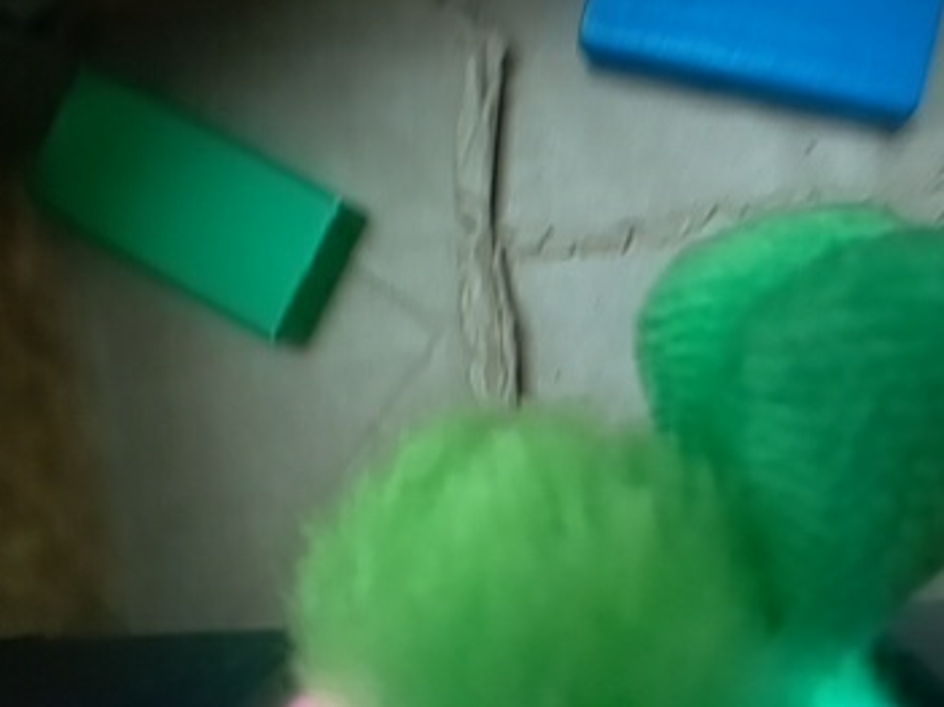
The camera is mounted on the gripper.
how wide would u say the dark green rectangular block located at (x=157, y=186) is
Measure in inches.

Maybe 1.2in.

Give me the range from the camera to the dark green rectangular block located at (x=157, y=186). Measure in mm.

172mm from the camera.

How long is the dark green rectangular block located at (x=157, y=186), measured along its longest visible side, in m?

Roughly 0.066m at its longest.

